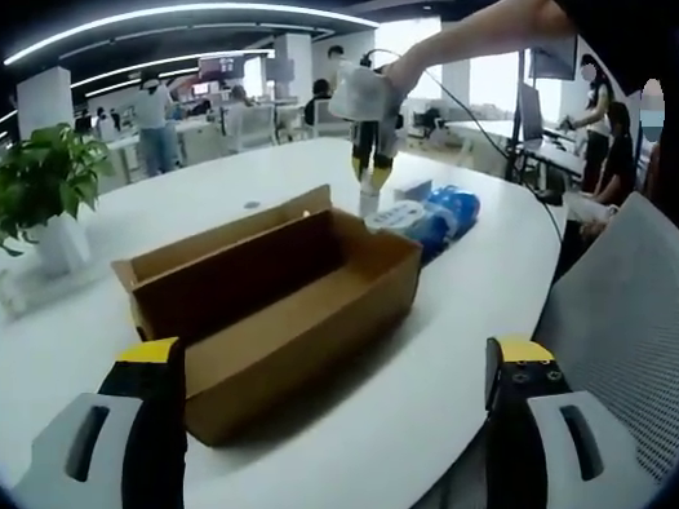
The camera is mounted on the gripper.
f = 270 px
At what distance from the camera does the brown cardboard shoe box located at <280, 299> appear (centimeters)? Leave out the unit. 35.3
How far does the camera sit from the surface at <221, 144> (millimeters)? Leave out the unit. 2847
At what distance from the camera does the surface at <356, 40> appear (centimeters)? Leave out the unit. 496.8
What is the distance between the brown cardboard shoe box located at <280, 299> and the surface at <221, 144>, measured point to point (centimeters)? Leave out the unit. 313.2
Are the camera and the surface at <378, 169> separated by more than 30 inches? Nope.
